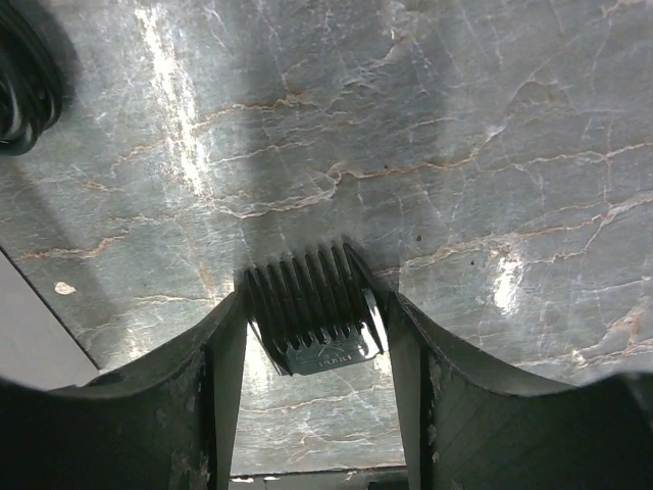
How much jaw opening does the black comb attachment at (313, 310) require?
Around 4.7 centimeters.
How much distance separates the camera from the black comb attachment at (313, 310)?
Around 14.5 centimeters.
